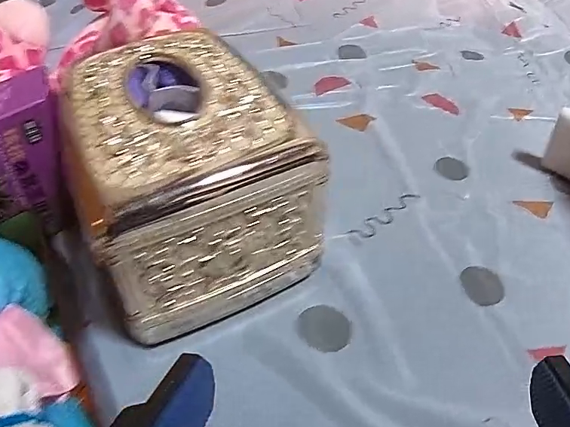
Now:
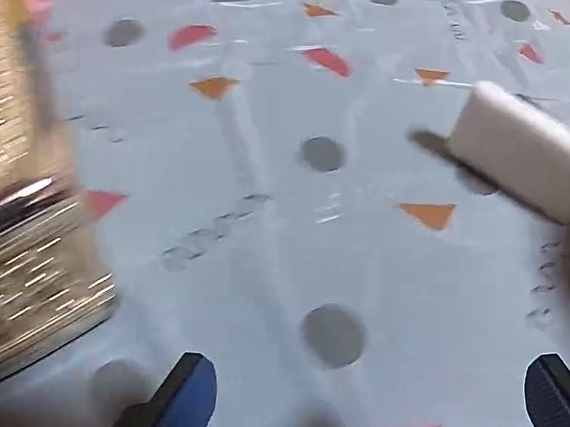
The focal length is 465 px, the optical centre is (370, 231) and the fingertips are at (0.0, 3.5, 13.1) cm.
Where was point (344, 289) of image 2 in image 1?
[484, 256]
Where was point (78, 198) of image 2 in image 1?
[326, 161]
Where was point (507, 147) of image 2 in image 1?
out of view
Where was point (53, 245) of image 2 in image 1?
[303, 195]
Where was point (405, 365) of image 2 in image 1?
[534, 305]
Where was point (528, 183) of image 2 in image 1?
out of view
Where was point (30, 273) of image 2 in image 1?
[282, 215]
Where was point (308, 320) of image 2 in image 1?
[462, 275]
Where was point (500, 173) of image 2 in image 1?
out of view
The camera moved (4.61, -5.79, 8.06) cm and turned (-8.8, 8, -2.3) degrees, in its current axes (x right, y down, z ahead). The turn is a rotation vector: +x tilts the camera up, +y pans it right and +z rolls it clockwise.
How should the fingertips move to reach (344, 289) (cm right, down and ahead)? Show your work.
In image 1: (484, 256)
Lens distortion: small
Corrected for the turn = (484, 256) rotated by (8.8, -8, 2.3) degrees = (418, 188)
Shift in y = 188 − 289 = -101 px
Pixels from centre = 188 − 231 = -43 px
Depth = (focal length × move down − pixels from centre × move ahead) ÷ shift = (465 × (-5.79) − (-43) × 8.06) ÷ (-101) = (-2692.35 − (-346.58)) ÷ (-101) = -2345.77 ÷ (-101) = 23.2 cm
Right of the camera = (x − centre x) × depth ÷ focal length = (344 − 370) × 23.2 ÷ 465 = -1.3 cm
Down from the camera = (y − centre y) × depth ÷ focal length = (289 − 231) × 23.2 ÷ 465 = 2.9 cm
From the fingertips = (right, down, depth) − fingertips = (-1.3, 2.9, 23.2) − (0.0, 3.5, 13.1) = (-1.3, -0.6, 10.1) cm
Between the fingers? no
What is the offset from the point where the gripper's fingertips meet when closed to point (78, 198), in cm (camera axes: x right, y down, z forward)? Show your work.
In image 1: (326, 161)
Lens distortion: too large to triangulate
Depth ≈ 12.8 cm
Right of the camera ≈ -9.4 cm
Down from the camera ≈ -1.1 cm
From the fingertips = (right, down, depth) − fingertips = (-9.4, -1.1, 12.8) − (0.0, 3.5, 13.1) = (-9.4, -4.6, -0.3) cm
Between the fingers? no
